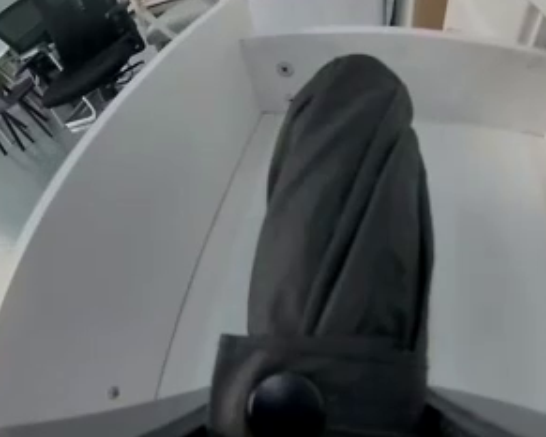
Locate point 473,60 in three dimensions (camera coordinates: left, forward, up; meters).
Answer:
(-0.147, 0.171, 0.128)

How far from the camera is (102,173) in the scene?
5.16 inches

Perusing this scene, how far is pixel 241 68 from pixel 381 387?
255 mm

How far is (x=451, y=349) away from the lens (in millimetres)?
129

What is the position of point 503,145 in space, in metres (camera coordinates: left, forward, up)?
(-0.195, 0.192, 0.070)

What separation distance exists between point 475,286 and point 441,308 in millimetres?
28

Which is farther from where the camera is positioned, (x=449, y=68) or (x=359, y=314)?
(x=449, y=68)

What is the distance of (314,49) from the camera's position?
216 millimetres

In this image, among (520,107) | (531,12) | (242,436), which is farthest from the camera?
(520,107)

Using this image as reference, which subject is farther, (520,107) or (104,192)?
(520,107)

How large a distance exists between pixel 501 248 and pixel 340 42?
19.7 cm

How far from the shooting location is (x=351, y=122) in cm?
10.6

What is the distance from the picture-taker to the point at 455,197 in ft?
0.59

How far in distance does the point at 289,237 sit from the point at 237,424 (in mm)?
61

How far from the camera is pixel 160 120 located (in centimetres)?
16.3

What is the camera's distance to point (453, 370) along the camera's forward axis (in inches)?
4.84

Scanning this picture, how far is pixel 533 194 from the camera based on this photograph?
0.16 m

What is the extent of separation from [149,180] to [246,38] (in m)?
0.15

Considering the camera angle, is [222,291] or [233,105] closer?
[222,291]

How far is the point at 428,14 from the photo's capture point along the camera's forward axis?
51.5 centimetres

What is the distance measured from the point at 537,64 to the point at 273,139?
23.3 cm

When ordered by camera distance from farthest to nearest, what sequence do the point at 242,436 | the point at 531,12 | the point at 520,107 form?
the point at 520,107 → the point at 531,12 → the point at 242,436

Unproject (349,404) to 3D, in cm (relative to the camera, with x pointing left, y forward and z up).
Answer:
(-1.8, 6.3, -4.9)
